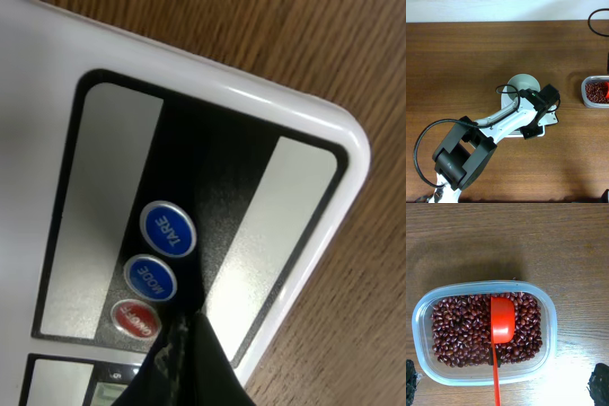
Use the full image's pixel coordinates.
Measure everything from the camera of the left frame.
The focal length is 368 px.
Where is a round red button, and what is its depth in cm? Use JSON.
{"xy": [136, 319], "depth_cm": 9.2}
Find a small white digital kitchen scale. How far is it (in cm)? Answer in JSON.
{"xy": [298, 203], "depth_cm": 8.0}
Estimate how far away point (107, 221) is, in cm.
7.8
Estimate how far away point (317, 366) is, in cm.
12.3
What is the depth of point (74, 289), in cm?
8.6
